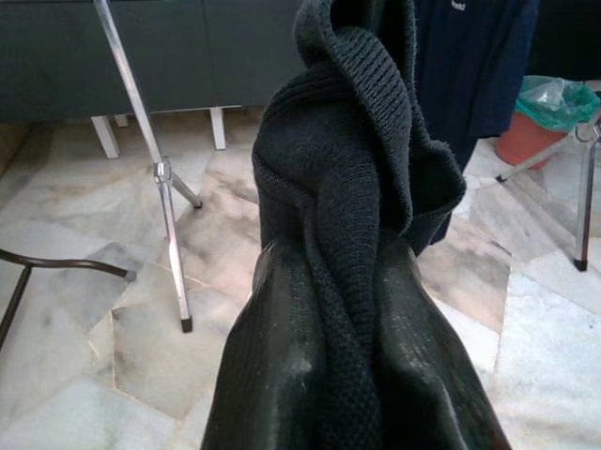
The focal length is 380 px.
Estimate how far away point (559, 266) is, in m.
1.057
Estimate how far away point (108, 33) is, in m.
0.628
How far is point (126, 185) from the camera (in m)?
1.263
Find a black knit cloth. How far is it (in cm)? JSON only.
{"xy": [349, 166], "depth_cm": 7.3}
